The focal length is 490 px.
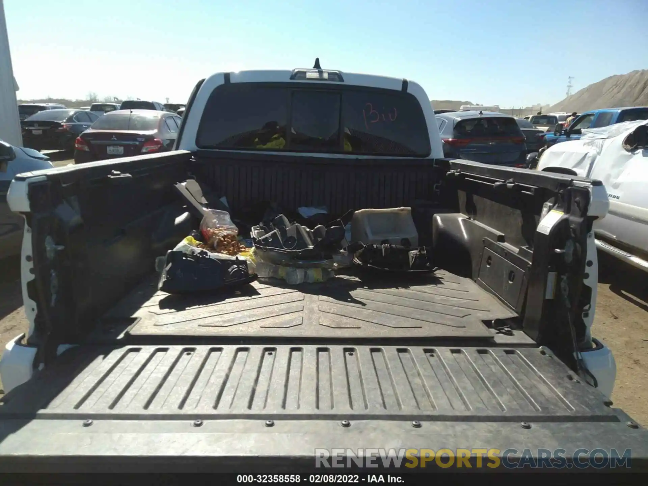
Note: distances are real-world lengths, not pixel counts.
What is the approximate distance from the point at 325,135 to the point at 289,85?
1.61 feet

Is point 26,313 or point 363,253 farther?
point 363,253

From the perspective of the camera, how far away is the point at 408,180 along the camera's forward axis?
159 inches

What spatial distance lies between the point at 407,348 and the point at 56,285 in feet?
4.96

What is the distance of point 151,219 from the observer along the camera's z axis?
311 cm

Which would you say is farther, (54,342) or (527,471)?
(54,342)

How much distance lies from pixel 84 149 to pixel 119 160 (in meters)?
10.3

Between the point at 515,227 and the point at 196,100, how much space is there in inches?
106

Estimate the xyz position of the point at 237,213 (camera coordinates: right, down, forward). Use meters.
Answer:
(-0.72, -0.25, 4.07)

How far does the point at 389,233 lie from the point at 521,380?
70.4 inches

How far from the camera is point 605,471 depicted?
1.42m

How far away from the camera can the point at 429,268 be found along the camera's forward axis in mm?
3264

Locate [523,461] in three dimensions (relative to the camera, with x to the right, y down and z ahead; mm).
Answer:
(578, 633, 1419)

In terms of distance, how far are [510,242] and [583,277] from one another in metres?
0.63

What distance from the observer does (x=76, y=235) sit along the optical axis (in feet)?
7.06

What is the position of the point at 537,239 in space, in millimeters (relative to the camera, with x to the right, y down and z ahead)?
(977, -15, 2236)

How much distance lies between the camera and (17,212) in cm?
187

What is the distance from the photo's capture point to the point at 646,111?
1133 centimetres

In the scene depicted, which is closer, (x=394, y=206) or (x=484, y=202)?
(x=484, y=202)

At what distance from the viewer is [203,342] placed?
2.16 meters

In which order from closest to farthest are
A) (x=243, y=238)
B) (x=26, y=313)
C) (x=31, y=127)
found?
(x=26, y=313) → (x=243, y=238) → (x=31, y=127)

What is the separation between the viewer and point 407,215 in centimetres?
362

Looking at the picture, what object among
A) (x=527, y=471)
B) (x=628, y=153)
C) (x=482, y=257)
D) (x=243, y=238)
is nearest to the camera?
(x=527, y=471)
